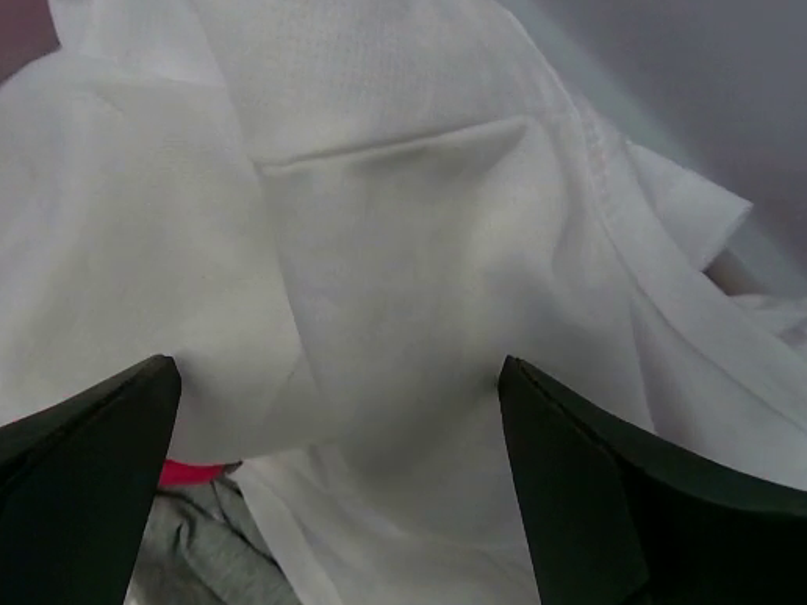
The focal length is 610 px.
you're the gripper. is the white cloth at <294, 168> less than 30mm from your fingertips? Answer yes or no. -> No
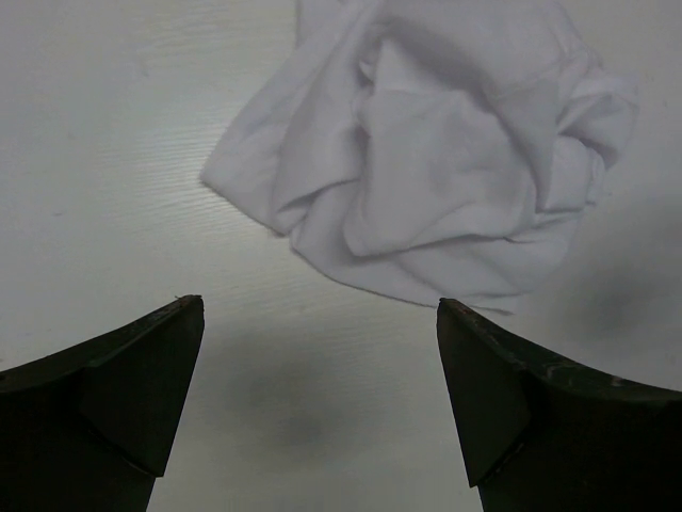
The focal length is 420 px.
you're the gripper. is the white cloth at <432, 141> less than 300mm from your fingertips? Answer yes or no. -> Yes
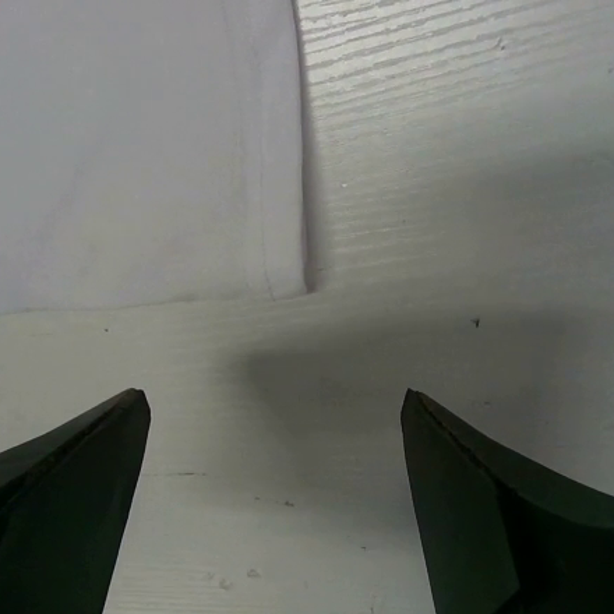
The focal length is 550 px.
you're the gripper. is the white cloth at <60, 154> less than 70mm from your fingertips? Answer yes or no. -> No
